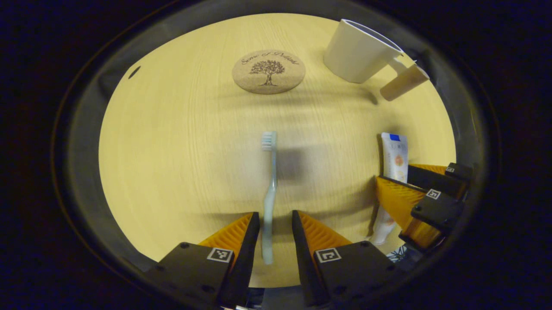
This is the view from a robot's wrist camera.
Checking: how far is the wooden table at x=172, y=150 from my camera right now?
13.0 cm
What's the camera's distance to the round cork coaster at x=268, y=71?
12.7 cm
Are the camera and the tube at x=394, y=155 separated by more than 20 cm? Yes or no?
no
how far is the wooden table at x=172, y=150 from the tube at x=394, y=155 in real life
26.9 cm
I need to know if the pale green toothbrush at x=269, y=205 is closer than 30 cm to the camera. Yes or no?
yes
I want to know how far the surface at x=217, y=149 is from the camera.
13.2 cm
